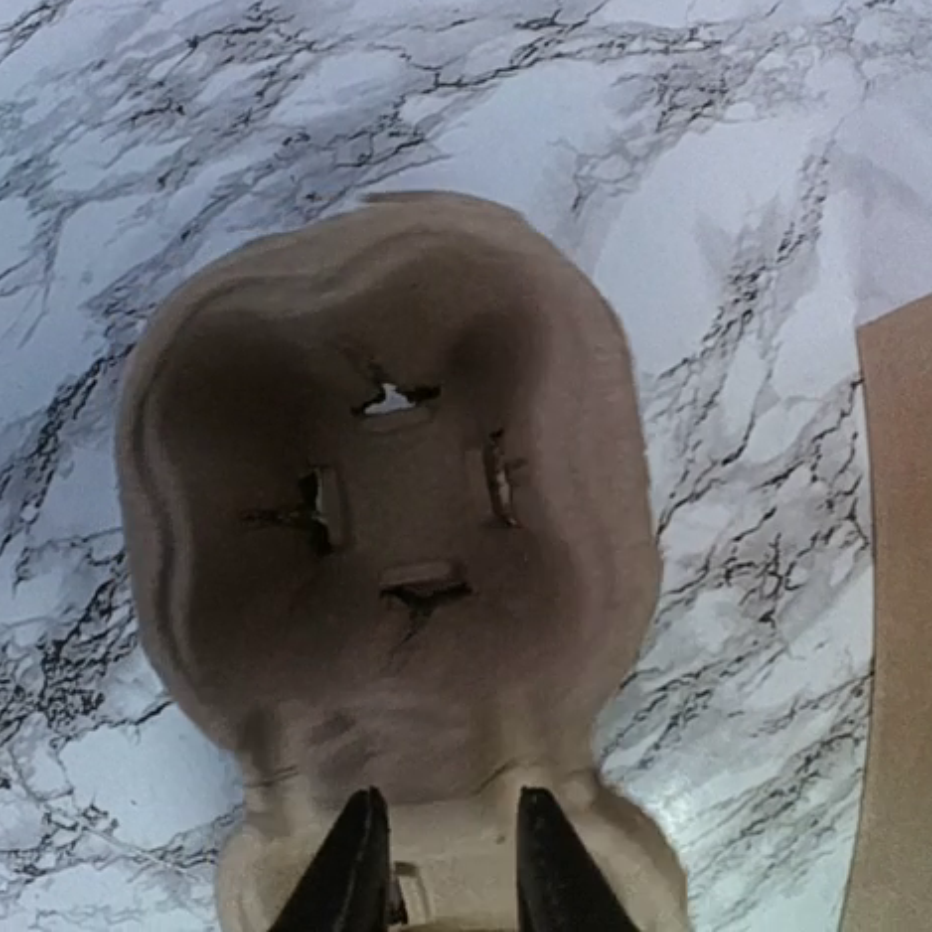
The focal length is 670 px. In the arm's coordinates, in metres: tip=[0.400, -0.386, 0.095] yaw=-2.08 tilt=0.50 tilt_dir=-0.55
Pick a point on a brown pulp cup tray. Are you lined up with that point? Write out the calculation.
Brown pulp cup tray: at (386, 485)
Spot straight below the gripper: (450, 770)
Offset right in the image ≈ -0.014 m
Offset up in the image ≈ 0.053 m
Image right, in the arm's axes = (cos(yaw), sin(yaw)) = (cos(-2.08), sin(-2.08)) = (-0.487, -0.873)
Image up, in the arm's axes = (-sin(yaw), cos(yaw)) = (0.873, -0.487)
Move = offset right × image right + offset up × image up = -0.014 × (-0.487, -0.873) + 0.053 × (0.873, -0.487) = (0.053, -0.014) m
Target = tip + move = (0.400, -0.386) + (0.053, -0.014) = (0.453, -0.400) m
Distance to move = √(0.053² + (-0.014)²) = 0.055 m
Lined up (within 0.02 m)? 0.055 ≥ 0.02, so no
